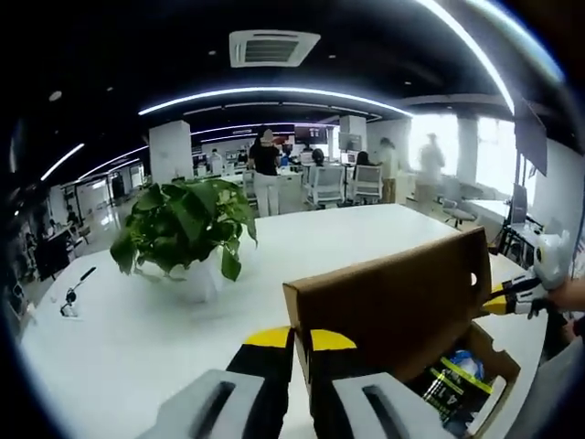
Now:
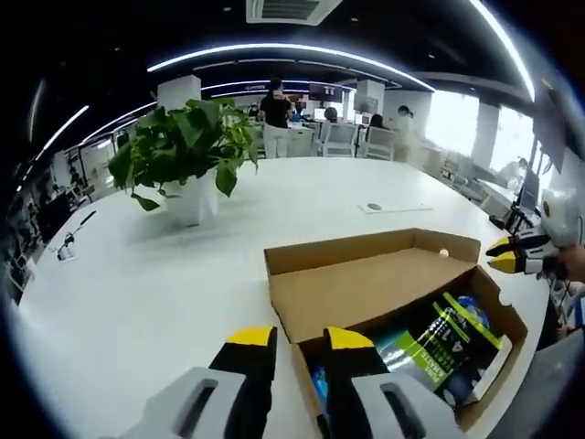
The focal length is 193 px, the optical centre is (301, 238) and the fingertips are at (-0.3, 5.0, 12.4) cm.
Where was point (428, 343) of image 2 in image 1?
[427, 400]
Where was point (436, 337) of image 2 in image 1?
[433, 396]
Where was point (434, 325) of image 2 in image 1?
[432, 386]
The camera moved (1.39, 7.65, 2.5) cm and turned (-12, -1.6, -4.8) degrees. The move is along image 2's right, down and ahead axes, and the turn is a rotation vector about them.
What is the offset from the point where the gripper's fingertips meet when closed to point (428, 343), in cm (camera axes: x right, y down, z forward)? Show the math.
Match in image 1: (427, 400)
Lens distortion: too large to triangulate
Depth ≈ 14.9 cm
Right of the camera ≈ 13.4 cm
Down from the camera ≈ 11.1 cm
From the fingertips = (right, down, depth) - fingertips = (13.4, 11.1, 14.9) - (-0.3, 5.0, 12.4) = (13.7, 6.1, 2.5) cm
Between the fingers? no
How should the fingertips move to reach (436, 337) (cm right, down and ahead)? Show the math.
Match in image 1: (433, 396)
Lens distortion: too large to triangulate
Depth ≈ 15.0 cm
Right of the camera ≈ 14.6 cm
Down from the camera ≈ 10.8 cm
From the fingertips = (right, down, depth) - fingertips = (14.6, 10.8, 15.0) - (-0.3, 5.0, 12.4) = (14.9, 5.8, 2.6) cm
Between the fingers? no
